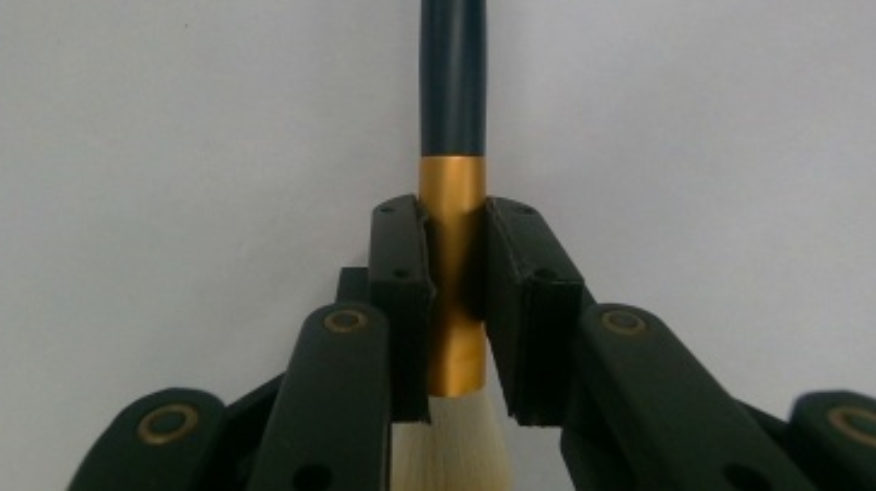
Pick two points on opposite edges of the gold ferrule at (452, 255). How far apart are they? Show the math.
True size: about 4.2 cm
Endpoints: (452, 157), (452, 395)
Apparent size = 395 - 157 = 238 px
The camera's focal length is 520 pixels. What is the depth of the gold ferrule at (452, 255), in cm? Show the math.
Distance = focal length * true size / apparent size = 520 * 4.2 / 238 = 9.2 cm
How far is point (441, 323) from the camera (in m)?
0.10
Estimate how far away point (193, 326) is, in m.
0.13
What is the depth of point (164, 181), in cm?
12.7
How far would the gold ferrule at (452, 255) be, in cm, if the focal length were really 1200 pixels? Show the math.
Distance = focal length * true size / apparent size = 1200 * 4.2 / 238 = 21.2 cm
